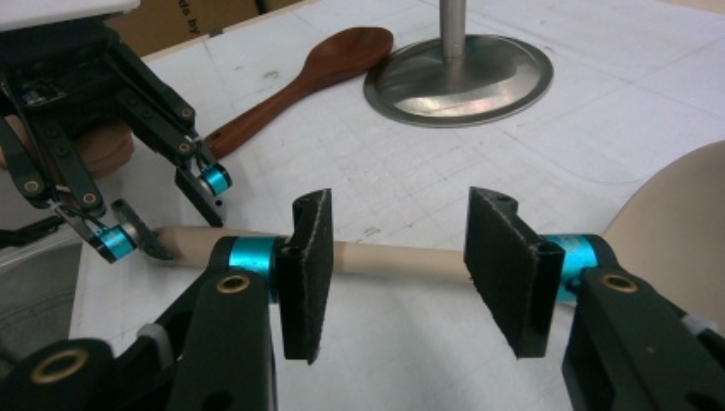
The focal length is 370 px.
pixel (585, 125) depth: 23.1 centimeters.
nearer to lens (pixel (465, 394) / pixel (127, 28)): Pixel (465, 394).
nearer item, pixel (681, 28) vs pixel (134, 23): Pixel (681, 28).
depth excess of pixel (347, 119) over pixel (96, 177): 5.3 centimeters.
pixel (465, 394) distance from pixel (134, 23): 194.3 centimeters.
